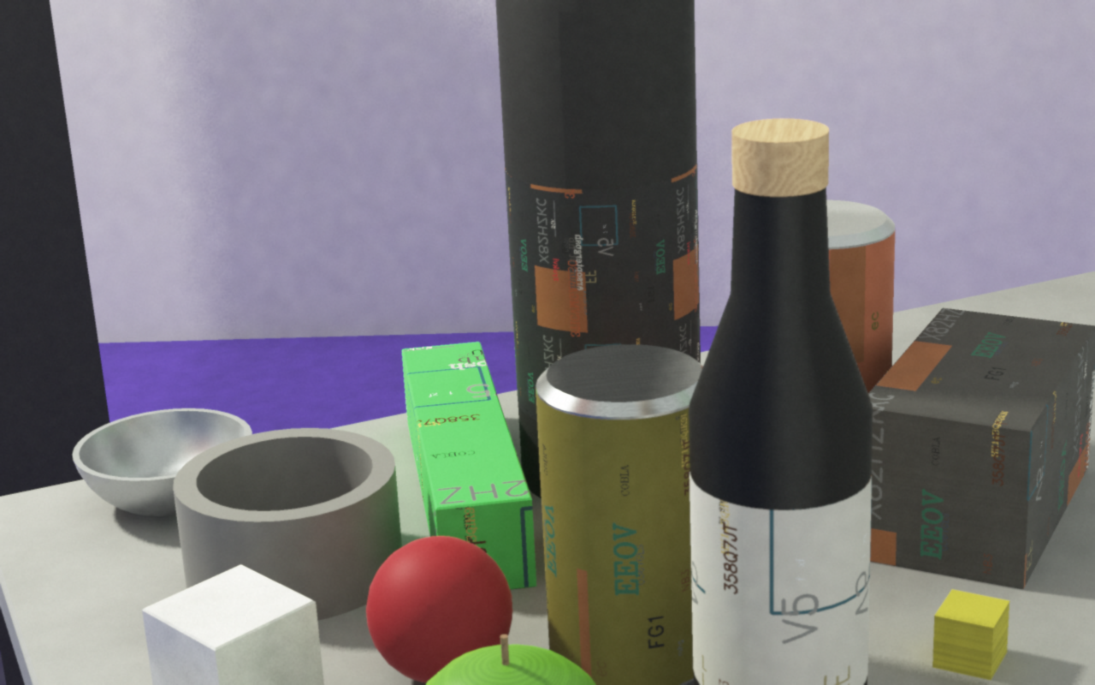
How far would I have to move to get from the can @ (618,511) to the cube @ (971,634) in a straight line? 147 mm
Camera-to-can @ (618,511) range? 652 mm
The ball @ (436,605): more than 2000 mm from the lens or not? (yes/no) no
which one closer to camera, the surface at (701,68) or the cube @ (971,634)? the cube @ (971,634)
Please report the distance between the lens and the surface at (795,203). 551 mm
